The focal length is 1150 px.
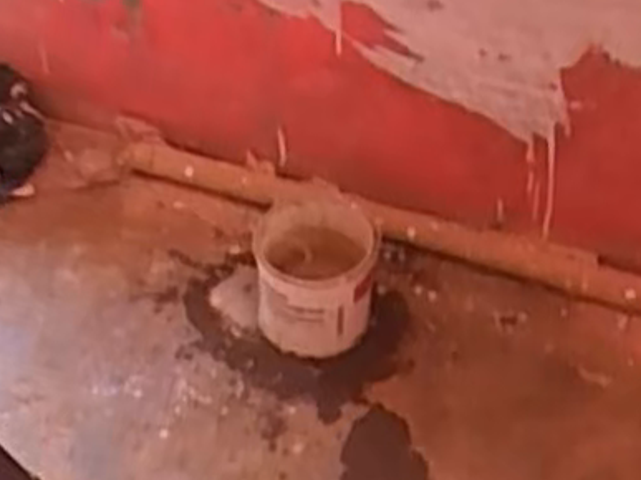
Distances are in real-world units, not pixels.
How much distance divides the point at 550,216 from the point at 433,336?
1.030ft

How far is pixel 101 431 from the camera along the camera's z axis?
1770 mm

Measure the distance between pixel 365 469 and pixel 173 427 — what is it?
30.3 cm

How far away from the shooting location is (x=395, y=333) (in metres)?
1.927

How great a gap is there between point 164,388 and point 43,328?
0.227m

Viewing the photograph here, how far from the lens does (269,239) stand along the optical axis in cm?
192.8

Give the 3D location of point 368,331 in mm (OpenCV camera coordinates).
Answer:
(81, 156, 1942)

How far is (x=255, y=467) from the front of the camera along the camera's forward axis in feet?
5.793

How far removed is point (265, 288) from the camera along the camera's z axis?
1.794 m

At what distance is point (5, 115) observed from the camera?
1.991 m

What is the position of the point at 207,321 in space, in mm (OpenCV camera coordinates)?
(-187, 137, 1905)

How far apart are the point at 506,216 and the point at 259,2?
0.572 m

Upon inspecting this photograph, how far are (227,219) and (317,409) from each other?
0.414 meters

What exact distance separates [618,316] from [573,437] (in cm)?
24.6

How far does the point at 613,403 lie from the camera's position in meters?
1.856

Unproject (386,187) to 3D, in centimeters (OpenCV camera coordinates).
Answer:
(11.9, -9.3, 209.3)

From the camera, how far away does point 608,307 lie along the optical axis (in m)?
1.981

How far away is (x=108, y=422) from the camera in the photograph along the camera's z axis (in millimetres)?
1772
